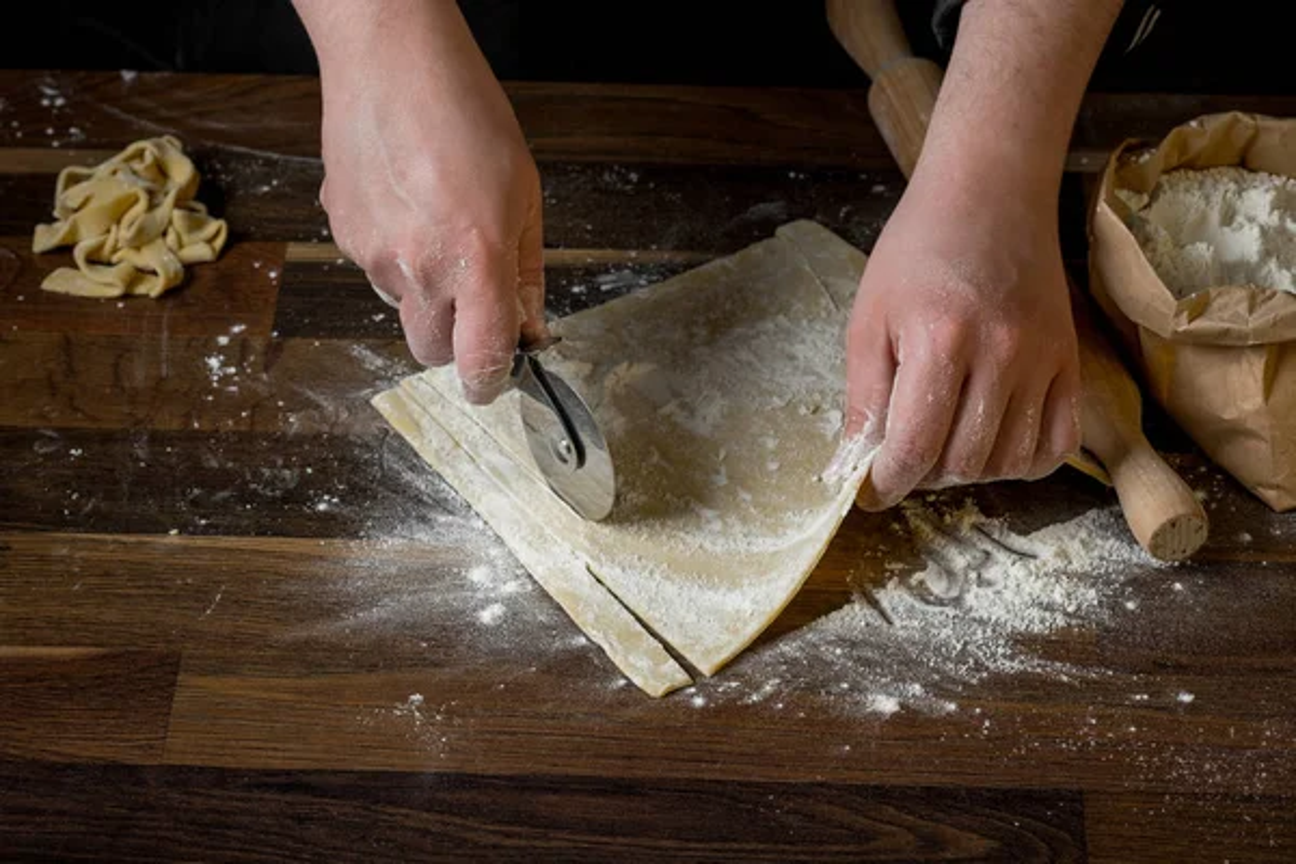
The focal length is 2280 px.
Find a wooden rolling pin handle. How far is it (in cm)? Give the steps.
Pixel: (1156, 504)
Edge pixels: (1124, 452), (1189, 554)
Span in pixels = sqrt((1189 - 1124)^2 + (554 - 452)^2) = 121 px
Real span ≈ 5.9 cm
Depth = focal length * real span / span in pixels = 2280 * 5.9 / 121 = 111.2 cm
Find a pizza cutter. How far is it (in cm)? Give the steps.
Pixel: (564, 437)
Edge pixels: (521, 348), (603, 517)
Span in pixels = sqrt((603 - 521)^2 + (517 - 348)^2) = 188 px
Real span ≈ 9.2 cm
Depth = focal length * real span / span in pixels = 2280 * 9.2 / 188 = 111.6 cm
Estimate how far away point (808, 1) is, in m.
1.43
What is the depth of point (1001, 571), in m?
1.13
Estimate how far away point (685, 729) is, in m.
1.06
